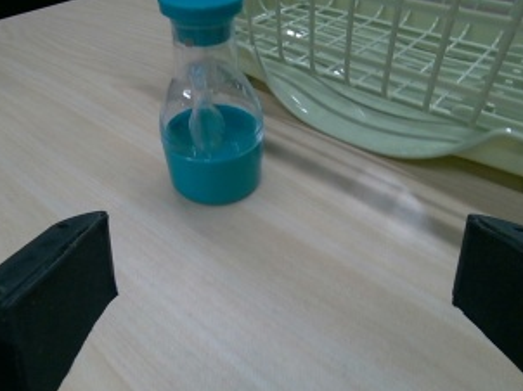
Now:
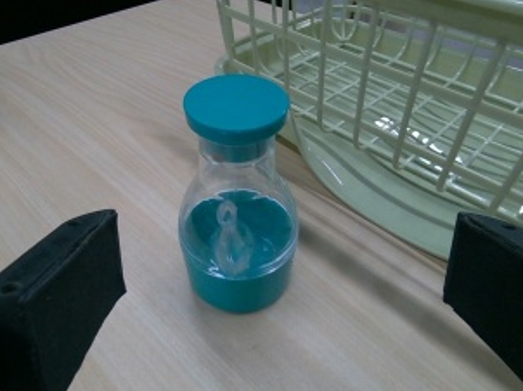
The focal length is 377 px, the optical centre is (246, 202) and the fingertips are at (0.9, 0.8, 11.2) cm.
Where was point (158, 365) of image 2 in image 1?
[148, 245]
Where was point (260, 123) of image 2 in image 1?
[222, 1]
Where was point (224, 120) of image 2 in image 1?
[191, 3]
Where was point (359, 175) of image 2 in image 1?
[321, 103]
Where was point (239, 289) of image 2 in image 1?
[216, 174]
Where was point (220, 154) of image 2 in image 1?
[190, 39]
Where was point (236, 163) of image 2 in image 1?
[204, 46]
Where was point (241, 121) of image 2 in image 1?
out of view
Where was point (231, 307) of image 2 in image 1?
[210, 199]
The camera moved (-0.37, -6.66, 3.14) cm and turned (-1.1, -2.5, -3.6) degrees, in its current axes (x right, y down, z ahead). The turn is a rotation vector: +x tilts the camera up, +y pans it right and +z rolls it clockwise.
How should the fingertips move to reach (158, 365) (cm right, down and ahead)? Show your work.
In image 1: (148, 245)
Lens distortion: small
Without the rotation = (148, 245) rotated by (1.1, 2.5, 3.6) degrees = (163, 232)
Shift in y = 232 − 365 = -133 px
Pixels from centre = 232 − 202 = 30 px
Depth = (focal length × move down − pixels from centre × move ahead) / shift = (377 × (-6.66) − 30 × 3.14) / (-133) = (-2510.82 − 94.2) / (-133) = -2605.02 / (-133) = 19.6 cm
Right of the camera = (x − centre x) × depth / focal length = (158 − 246) × 19.6 / 377 = -4.6 cm
Down from the camera = (y − centre y) × depth / focal length = (365 − 202) × 19.6 / 377 = 8.5 cm
From the fingertips = (right, down, depth) − fingertips = (-4.6, 8.5, 19.6) − (0.9, 0.8, 11.2) = (-5.5, 7.7, 8.4) cm
Would closing now pinch that exact spot? no
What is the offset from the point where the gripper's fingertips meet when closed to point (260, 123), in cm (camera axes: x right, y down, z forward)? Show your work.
In image 1: (222, 1)
Lens distortion: small
Without the rotation = (222, 1) rotated by (1.1, 2.5, 3.6) degrees = (251, -9)
Shift in y = -9 − 123 = -132 px
Pixels from centre = -9 − 202 = -211 px
Depth = (focal length × move down − pixels from centre × move ahead) / shift = (377 × (-6.66) − (-211) × 3.14) / (-132) = (-2510.82 − (-662.54)) / (-132) = -1848.28 / (-132) = 14.0 cm
Right of the camera = (x − centre x) × depth / focal length = (260 − 246) × 14.0 / 377 = 0.5 cm
Down from the camera = (y − centre y) × depth / focal length = (123 − 202) × 14.0 / 377 = -2.9 cm
From the fingertips = (right, down, depth) − fingertips = (0.5, -2.9, 14.0) − (0.9, 0.8, 11.2) = (-0.4, -3.7, 2.8) cm
Would closing now pinch that exact spot? no
